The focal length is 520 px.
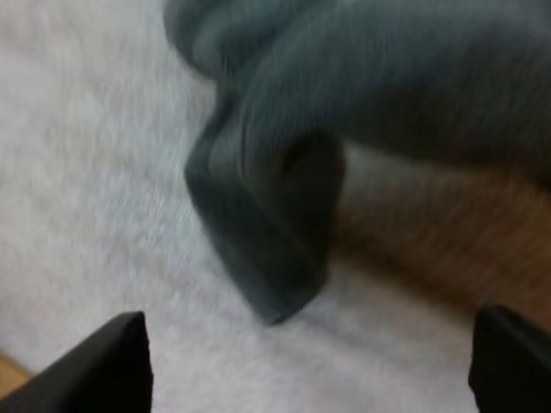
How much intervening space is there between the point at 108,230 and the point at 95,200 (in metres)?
0.019

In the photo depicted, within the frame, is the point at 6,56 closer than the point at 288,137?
No

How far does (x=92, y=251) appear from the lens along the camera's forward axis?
30.0 centimetres

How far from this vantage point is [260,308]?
26.7 cm

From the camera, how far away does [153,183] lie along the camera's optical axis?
0.943 ft

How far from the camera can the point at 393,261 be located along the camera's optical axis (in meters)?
0.247

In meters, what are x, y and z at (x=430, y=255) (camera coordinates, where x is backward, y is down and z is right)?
(-0.242, 0.019, 0.069)

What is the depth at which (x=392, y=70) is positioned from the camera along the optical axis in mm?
191

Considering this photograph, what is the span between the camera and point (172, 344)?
28.5 cm

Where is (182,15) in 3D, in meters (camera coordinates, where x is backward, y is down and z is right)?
(-0.276, -0.104, -0.052)

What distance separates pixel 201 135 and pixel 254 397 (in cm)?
13.9

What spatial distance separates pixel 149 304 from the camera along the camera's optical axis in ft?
0.948

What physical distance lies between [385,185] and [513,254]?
63 mm

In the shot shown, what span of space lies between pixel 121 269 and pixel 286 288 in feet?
0.318

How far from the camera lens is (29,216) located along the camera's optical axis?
31.5 cm

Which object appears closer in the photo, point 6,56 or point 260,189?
point 260,189

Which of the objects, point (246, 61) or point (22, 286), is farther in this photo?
point (22, 286)

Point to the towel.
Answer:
(275, 216)
